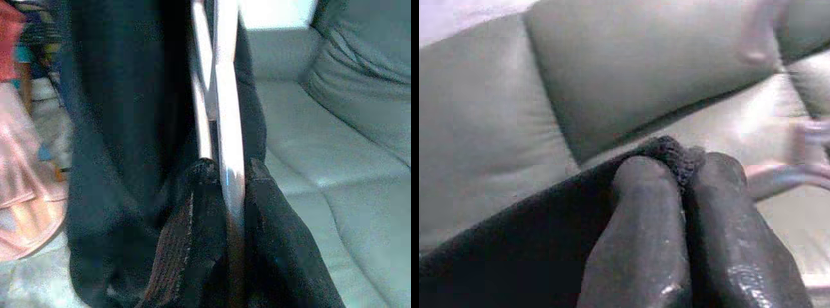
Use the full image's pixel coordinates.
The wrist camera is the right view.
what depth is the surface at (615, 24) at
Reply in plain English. Looks like 86.8 cm.
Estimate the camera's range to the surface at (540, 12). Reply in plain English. Around 90.8 cm.
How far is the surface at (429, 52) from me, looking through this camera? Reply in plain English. Its depth is about 88.6 cm.
